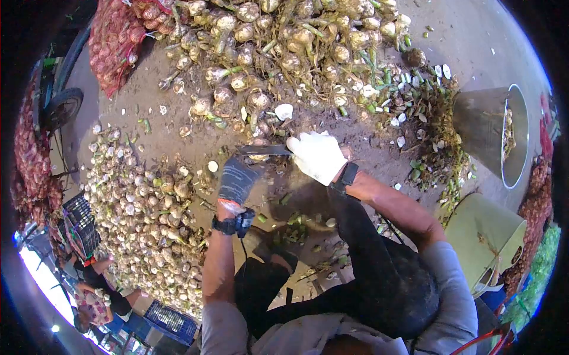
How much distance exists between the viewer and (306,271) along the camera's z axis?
0.74 meters

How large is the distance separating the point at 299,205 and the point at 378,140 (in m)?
0.34

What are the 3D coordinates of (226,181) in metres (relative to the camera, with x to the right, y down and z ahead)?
(-0.123, -0.001, 0.352)

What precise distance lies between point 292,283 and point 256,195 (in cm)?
46.3

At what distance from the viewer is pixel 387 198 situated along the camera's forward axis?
12.78 inches

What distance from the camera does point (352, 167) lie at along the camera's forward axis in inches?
13.30

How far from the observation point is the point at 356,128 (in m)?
0.50

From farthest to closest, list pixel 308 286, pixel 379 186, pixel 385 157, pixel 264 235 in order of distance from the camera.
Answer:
pixel 308 286, pixel 264 235, pixel 385 157, pixel 379 186

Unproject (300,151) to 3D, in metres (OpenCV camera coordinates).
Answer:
(0.022, -0.057, 0.335)

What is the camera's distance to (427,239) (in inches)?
10.31

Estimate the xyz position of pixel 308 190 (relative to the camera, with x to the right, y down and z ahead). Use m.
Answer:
(0.067, 0.026, 0.588)

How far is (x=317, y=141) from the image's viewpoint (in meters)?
0.35

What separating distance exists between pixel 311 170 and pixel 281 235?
0.39m

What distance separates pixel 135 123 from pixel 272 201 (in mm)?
663

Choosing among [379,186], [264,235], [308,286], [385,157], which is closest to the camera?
[379,186]

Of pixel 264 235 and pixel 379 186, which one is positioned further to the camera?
pixel 264 235

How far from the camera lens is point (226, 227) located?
1.147ft

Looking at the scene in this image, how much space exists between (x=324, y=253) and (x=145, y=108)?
0.93 metres

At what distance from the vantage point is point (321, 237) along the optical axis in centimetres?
65.5

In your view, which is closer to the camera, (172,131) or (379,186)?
(379,186)

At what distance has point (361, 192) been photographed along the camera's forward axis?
1.085 feet

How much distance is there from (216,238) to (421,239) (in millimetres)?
409

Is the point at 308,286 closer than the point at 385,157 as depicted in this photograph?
No
